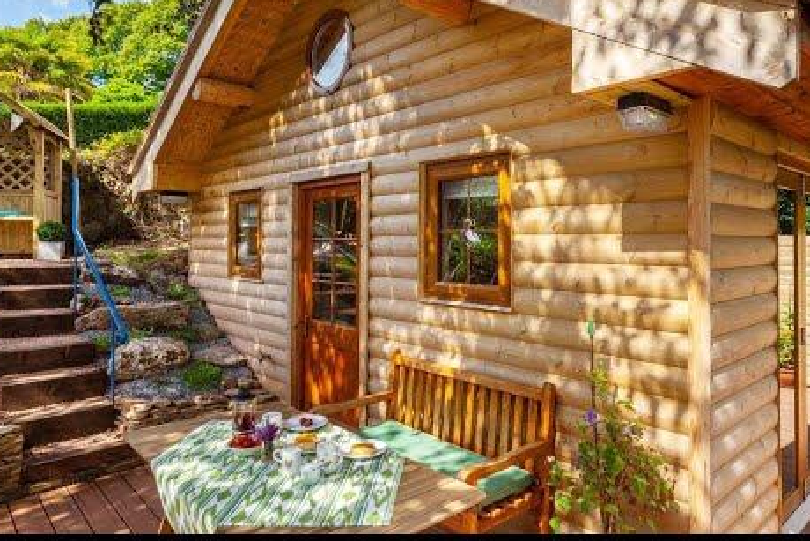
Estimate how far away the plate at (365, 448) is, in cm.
286.2
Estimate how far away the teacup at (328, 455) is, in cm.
274.0
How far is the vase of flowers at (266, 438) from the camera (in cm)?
285.0
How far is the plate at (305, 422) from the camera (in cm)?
322.3
